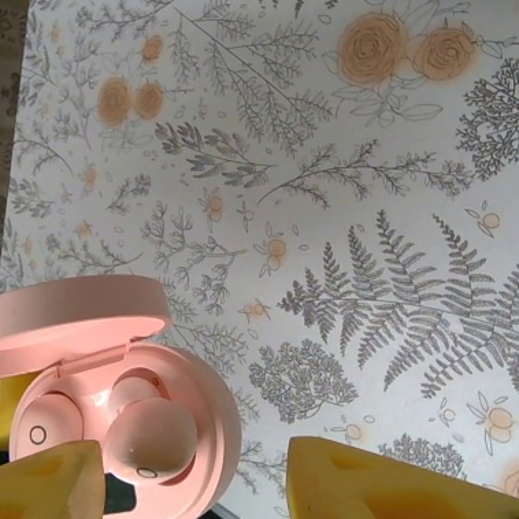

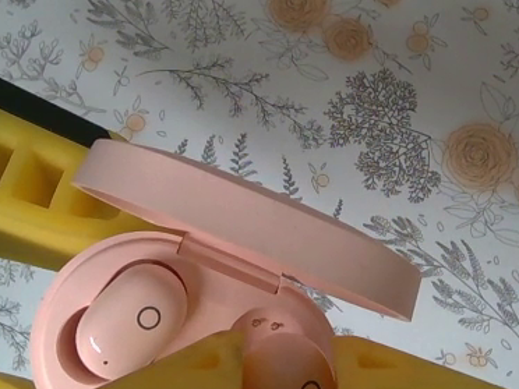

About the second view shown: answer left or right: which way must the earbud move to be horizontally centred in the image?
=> right
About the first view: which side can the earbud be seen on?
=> left
